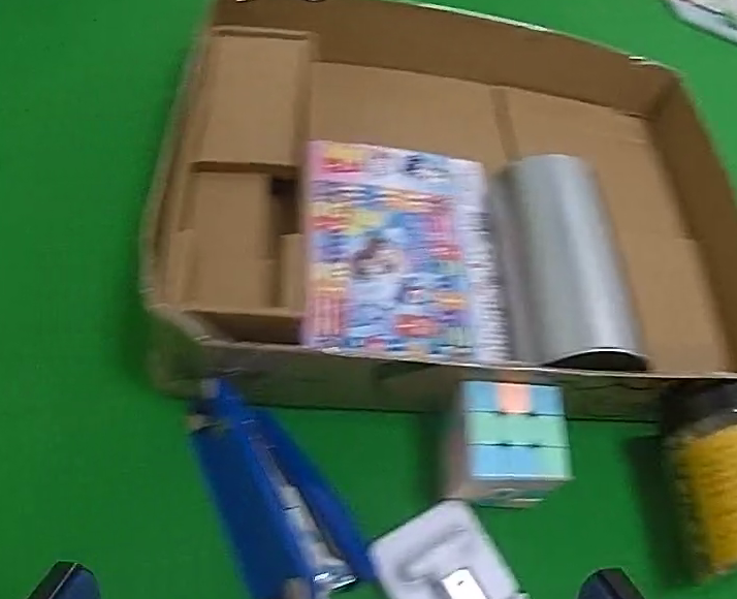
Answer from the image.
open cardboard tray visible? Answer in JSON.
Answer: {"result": true}
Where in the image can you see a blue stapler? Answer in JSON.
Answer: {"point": [277, 502]}
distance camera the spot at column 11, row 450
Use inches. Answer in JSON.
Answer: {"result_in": 12.1}
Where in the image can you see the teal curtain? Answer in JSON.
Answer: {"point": null}
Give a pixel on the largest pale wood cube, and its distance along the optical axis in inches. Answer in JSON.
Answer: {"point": null, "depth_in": null}
